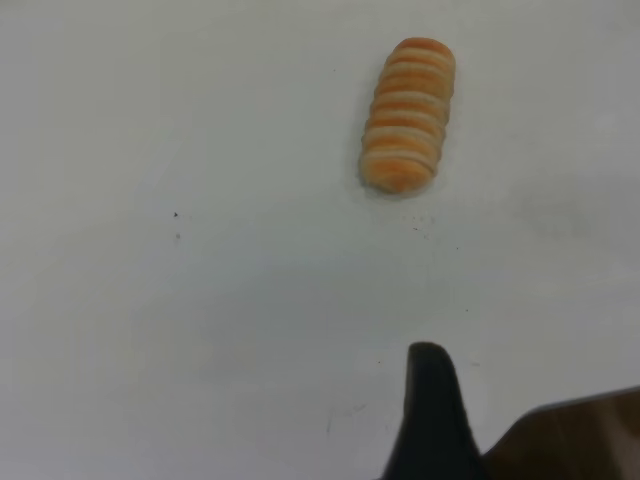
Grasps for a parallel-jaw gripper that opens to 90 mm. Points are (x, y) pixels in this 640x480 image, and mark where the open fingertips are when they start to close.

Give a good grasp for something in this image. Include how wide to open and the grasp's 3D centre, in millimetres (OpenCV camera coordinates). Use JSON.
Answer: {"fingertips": [[357, 114], [459, 131]], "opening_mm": 86, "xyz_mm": [68, -105, 513]}

